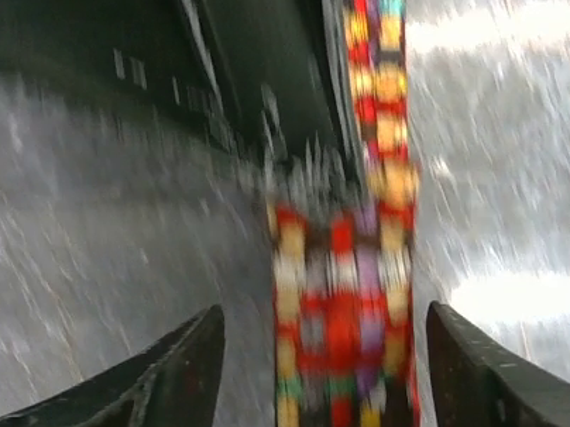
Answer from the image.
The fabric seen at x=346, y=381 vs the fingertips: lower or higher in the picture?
lower

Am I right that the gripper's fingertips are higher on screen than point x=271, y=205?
no

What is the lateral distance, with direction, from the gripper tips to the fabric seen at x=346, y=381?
right by 0.5 cm

